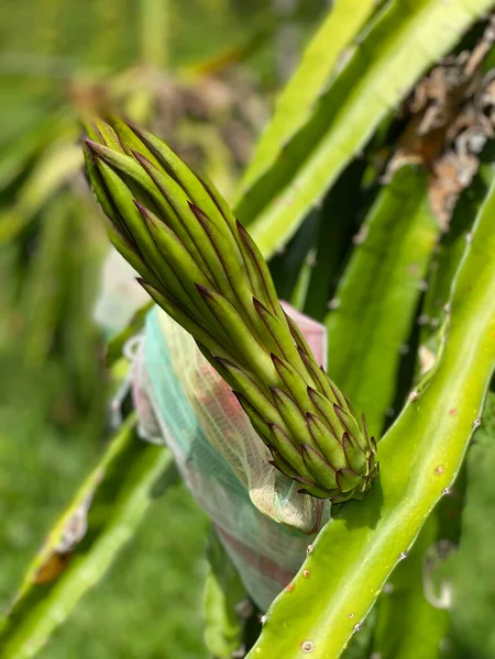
(1) Tell me which of the mesh netting near x=226, y=456 and the green plant stalk near x=381, y=294 sits nearer to the lens.
Solution: The mesh netting
(2) I'm trying to tell which is farther from the camera, the surface at x=458, y=116 or the surface at x=400, y=442.
Solution: The surface at x=458, y=116
(3) what depth is the surface at x=426, y=467 at
Solution: ~0.510 metres
(4) Give me the range from the camera to the surface at x=195, y=475.
Solution: ~0.564 metres
